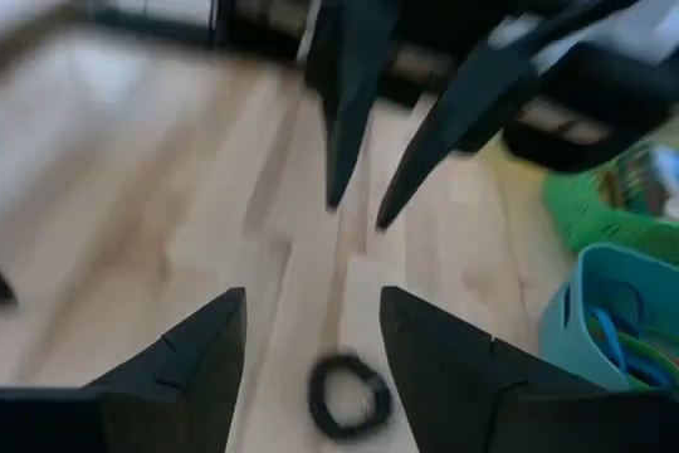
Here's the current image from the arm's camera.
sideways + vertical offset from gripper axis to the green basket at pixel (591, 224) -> right by 22.7 cm, down by 4.6 cm
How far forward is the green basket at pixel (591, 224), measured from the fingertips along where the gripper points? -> 19.5 cm
